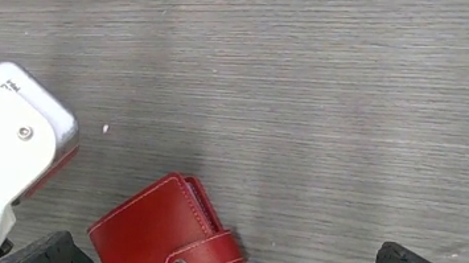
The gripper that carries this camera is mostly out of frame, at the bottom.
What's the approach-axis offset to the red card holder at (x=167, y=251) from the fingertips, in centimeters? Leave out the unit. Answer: 8.2
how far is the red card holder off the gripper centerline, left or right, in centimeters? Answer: 3.3 to the left
